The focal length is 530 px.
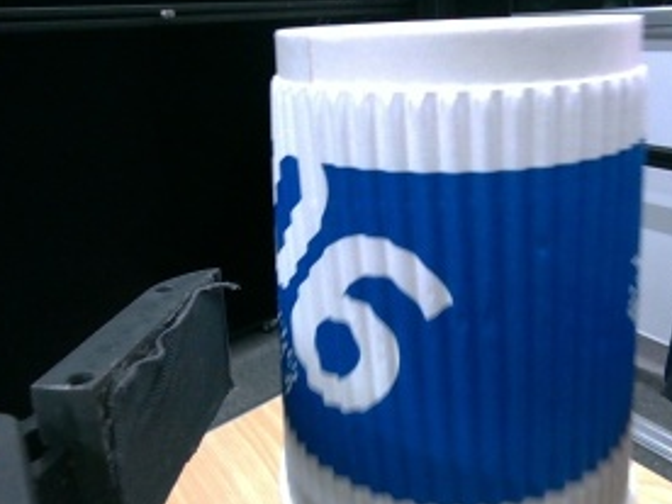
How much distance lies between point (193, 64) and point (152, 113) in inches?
5.83

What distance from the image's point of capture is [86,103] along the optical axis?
1179 millimetres

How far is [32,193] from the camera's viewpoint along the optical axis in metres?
1.181

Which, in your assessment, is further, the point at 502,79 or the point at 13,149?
the point at 13,149

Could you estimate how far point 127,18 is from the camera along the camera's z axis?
1.073 m

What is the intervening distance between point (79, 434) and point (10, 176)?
4.152 feet

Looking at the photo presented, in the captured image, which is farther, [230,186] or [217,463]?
[230,186]

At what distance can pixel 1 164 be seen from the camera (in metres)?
1.140

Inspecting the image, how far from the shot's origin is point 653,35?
1218mm

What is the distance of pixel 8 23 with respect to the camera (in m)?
0.995

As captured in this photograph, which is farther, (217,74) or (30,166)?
(217,74)

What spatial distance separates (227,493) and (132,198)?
0.937m

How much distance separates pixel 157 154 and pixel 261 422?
88.3 cm

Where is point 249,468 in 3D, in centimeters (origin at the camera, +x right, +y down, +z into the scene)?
(-8.1, 20.8, 51.8)

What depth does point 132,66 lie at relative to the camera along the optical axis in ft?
3.959

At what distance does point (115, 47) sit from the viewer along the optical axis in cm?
117.7

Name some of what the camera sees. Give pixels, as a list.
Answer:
- cup (473,322)

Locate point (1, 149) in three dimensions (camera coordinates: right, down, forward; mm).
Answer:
(-653, -201, 1132)
